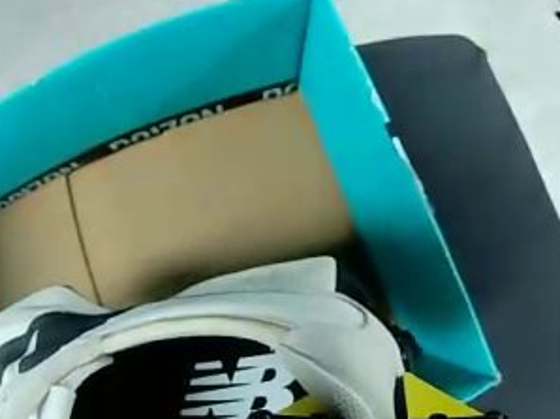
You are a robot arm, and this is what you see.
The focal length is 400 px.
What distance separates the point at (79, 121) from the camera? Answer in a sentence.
Its depth is about 11.6 inches.
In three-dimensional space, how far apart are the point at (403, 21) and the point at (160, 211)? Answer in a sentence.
I get 51.5 inches.
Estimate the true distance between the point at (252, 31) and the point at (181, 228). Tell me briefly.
~7.2 inches
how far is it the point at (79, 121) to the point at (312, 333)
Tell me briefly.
Estimated: 11.2 inches.
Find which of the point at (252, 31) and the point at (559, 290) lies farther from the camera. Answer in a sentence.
That's the point at (559, 290).
